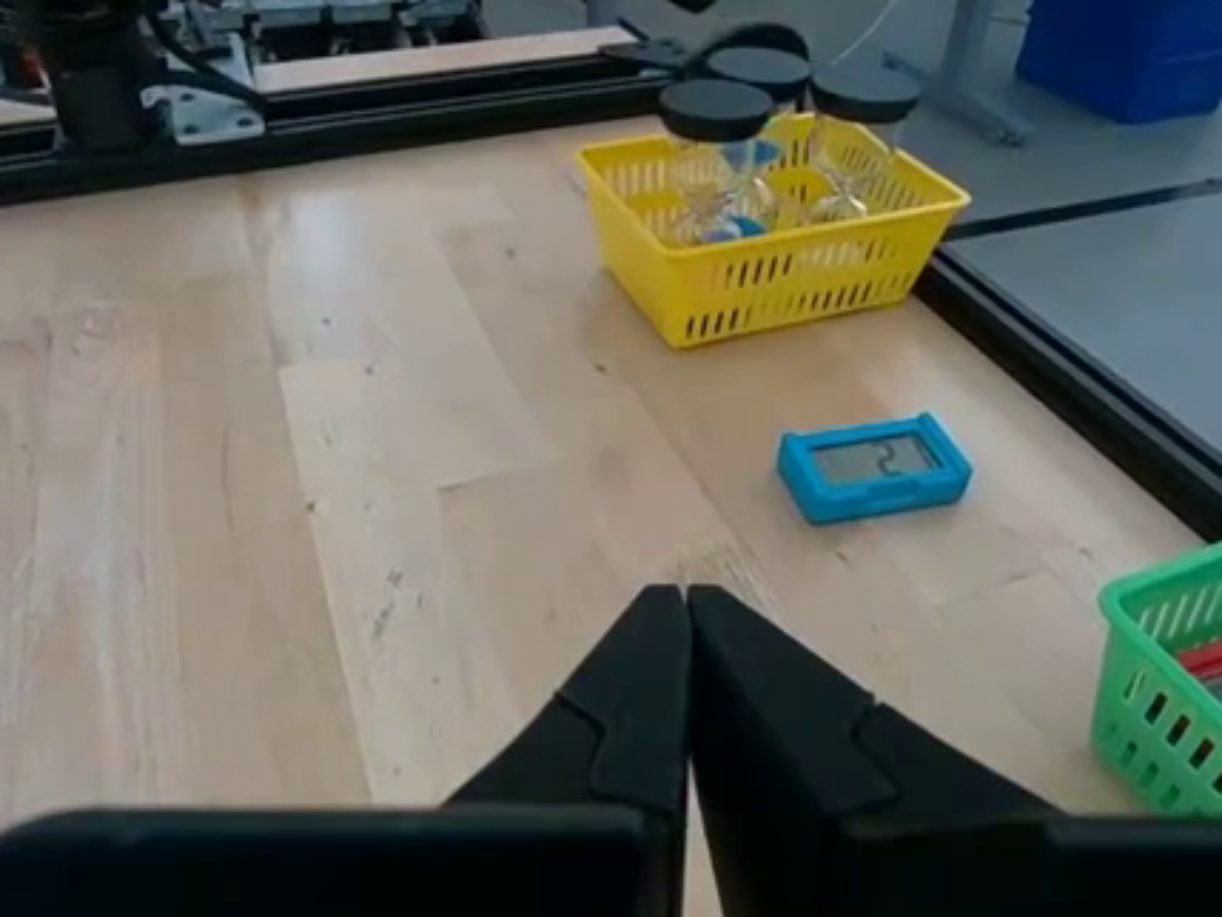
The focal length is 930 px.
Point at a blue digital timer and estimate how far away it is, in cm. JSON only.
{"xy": [881, 468], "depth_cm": 34.3}
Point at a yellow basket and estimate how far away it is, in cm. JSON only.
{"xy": [730, 289], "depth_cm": 40.3}
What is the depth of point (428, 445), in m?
0.368
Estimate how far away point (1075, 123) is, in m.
2.720
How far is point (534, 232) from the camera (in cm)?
50.2
